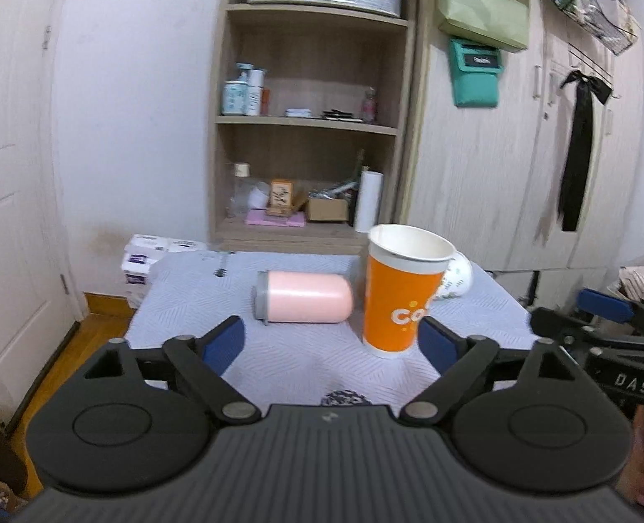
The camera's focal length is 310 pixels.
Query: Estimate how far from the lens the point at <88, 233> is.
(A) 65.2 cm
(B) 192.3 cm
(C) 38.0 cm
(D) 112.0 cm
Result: D
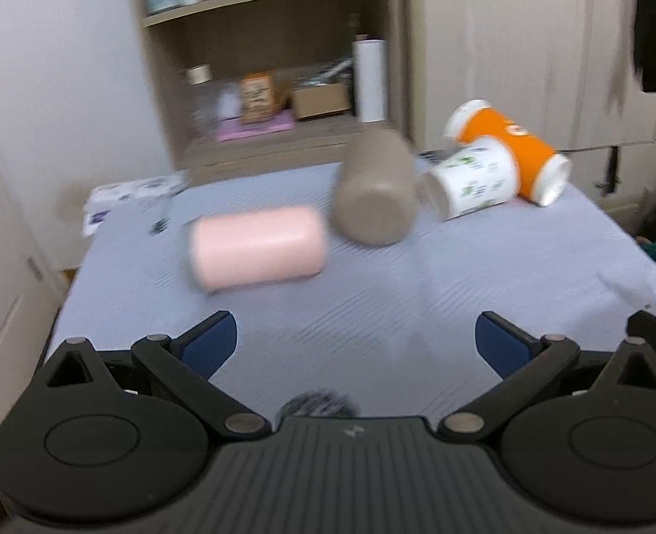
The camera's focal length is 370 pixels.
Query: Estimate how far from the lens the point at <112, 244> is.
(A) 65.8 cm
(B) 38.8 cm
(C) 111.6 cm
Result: B
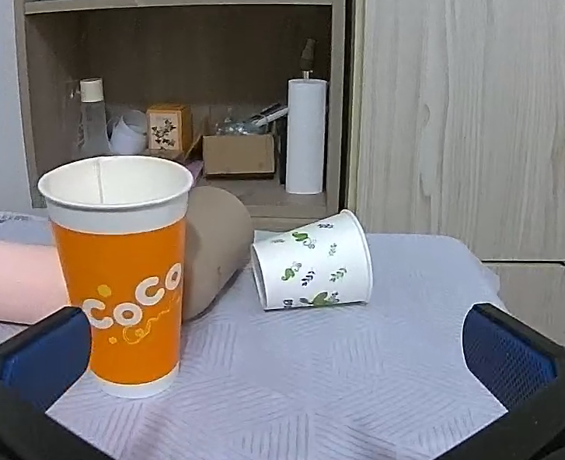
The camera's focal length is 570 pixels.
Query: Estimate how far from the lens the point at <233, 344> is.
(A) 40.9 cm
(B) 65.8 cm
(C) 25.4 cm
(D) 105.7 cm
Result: A
